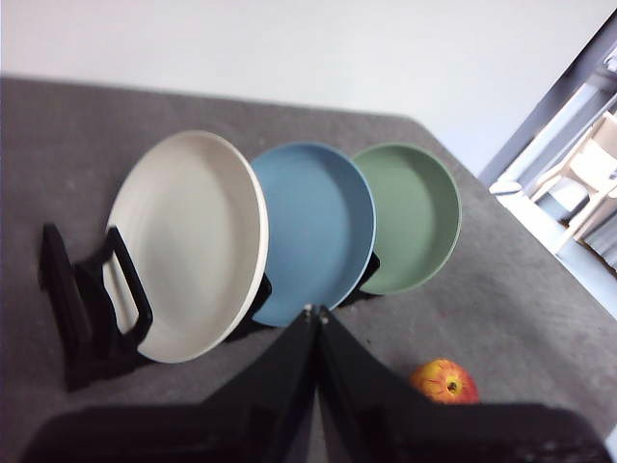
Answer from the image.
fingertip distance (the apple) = 14.6 in
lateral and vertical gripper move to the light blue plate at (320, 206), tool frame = Right 0.2 in, down 2.6 in
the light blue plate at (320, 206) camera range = 18.5 in
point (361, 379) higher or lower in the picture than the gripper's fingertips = Lower
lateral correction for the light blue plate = Right 0.2 in
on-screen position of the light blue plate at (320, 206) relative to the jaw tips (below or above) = Above
